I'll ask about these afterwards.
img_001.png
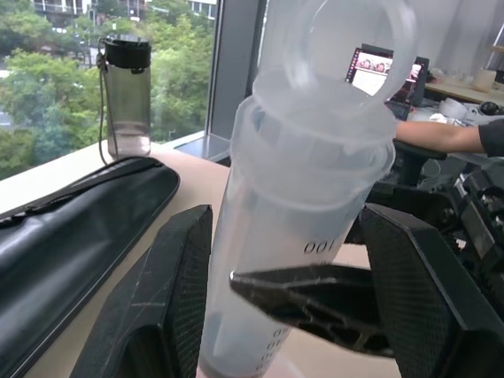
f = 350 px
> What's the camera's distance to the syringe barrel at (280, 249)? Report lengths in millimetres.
roughly 107 millimetres
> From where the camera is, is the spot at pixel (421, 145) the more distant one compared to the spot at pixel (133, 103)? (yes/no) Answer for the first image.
yes
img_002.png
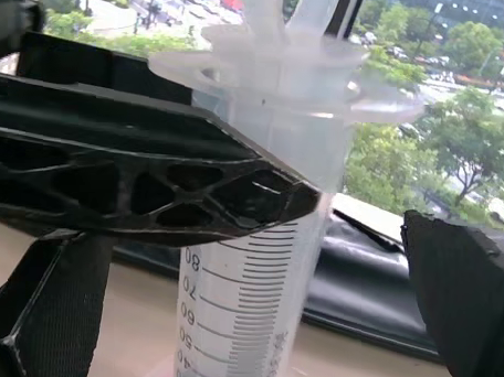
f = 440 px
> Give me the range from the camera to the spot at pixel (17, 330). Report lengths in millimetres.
roughly 57 millimetres
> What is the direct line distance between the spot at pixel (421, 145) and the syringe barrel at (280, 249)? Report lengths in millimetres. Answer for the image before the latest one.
roughly 951 millimetres
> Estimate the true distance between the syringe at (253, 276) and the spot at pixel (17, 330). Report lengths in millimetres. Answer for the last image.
roughly 56 millimetres
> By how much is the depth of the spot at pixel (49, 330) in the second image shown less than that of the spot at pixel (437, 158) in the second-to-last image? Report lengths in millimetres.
871 millimetres
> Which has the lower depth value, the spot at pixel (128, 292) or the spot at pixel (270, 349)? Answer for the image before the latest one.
the spot at pixel (128, 292)
